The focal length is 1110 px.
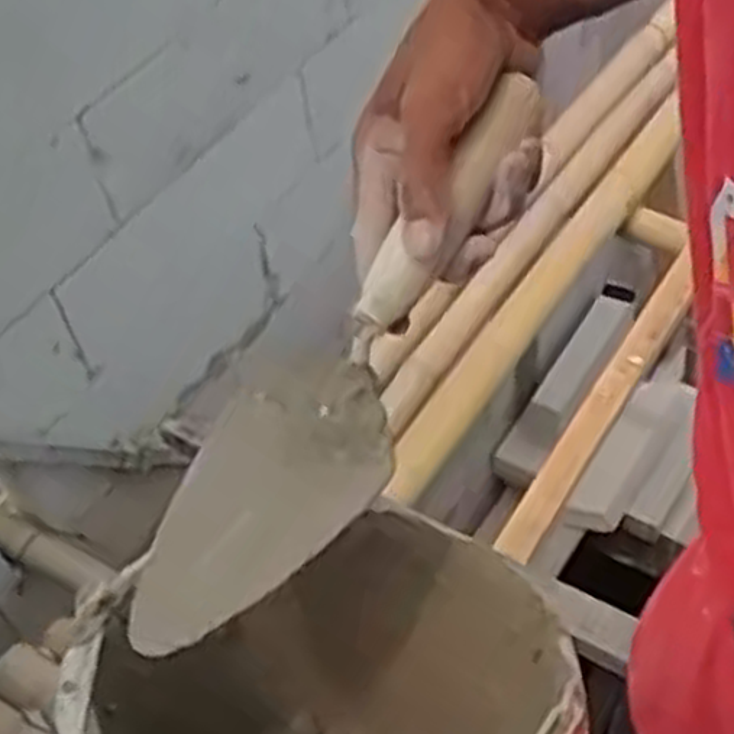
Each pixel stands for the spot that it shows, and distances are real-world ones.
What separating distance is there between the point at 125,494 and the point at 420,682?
123.8 centimetres

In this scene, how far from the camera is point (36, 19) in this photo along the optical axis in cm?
144.1

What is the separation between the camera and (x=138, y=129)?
5.318 feet

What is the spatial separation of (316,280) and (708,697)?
1.59 metres

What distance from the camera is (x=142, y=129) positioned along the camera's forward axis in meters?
1.63

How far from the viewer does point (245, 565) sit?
1.621 ft

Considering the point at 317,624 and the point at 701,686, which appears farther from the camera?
the point at 317,624

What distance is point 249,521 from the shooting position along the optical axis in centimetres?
50.6

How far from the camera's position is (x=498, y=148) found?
1.722ft

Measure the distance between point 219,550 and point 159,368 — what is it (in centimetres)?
132.1

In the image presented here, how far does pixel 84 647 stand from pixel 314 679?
166 millimetres

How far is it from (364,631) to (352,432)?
0.520 feet

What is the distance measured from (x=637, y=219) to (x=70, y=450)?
1.07 metres

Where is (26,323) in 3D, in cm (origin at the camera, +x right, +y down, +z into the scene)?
(-46.2, -5.6, 154.0)

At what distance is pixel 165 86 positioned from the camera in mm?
1641

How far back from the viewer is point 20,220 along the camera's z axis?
1.48 metres

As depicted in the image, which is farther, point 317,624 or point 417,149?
point 317,624

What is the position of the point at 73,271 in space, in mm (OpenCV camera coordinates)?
(-410, -130, 1589)

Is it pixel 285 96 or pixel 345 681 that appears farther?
pixel 285 96

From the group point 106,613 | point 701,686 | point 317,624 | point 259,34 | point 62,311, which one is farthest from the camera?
point 259,34

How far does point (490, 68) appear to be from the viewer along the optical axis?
0.52 m

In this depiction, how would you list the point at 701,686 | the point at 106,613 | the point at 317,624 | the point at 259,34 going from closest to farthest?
the point at 701,686 < the point at 106,613 < the point at 317,624 < the point at 259,34

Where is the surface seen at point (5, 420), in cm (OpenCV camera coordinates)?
(-50.1, 7.7, 155.9)
